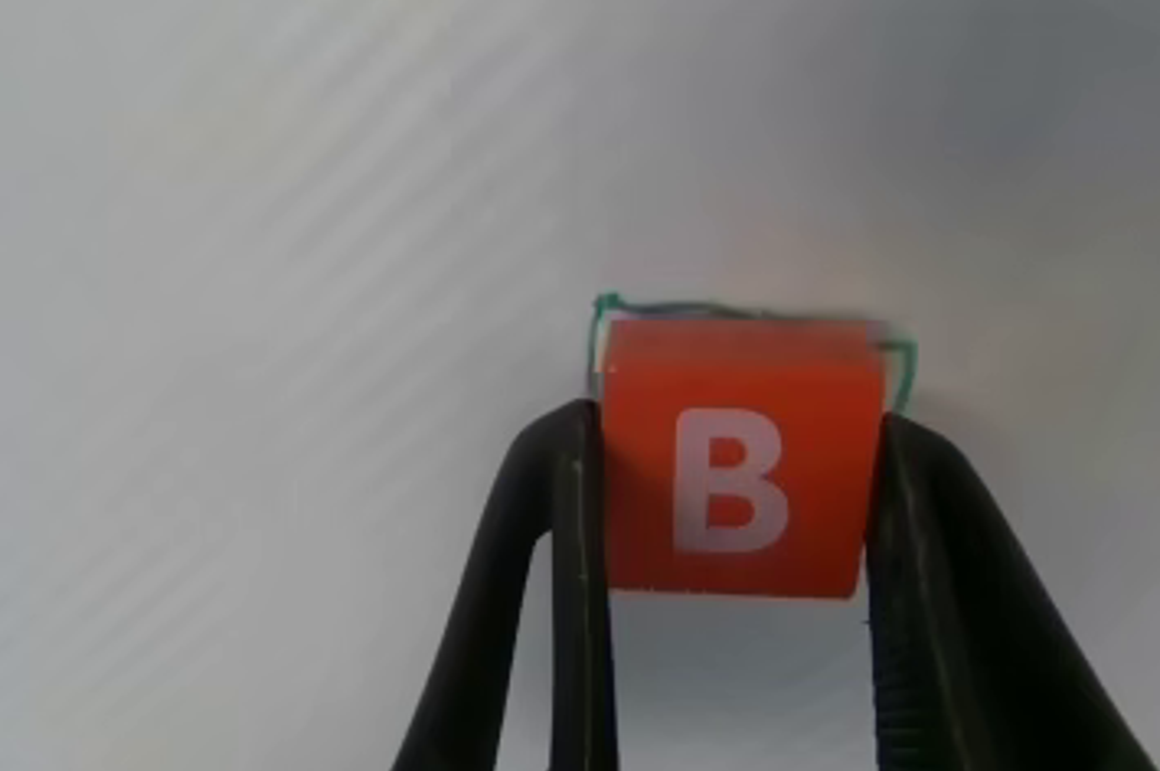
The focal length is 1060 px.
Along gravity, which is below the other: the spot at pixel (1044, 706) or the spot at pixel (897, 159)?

The spot at pixel (897, 159)

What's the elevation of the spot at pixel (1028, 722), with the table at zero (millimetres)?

Approx. 56 mm

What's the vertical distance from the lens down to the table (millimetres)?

Approx. 124 mm

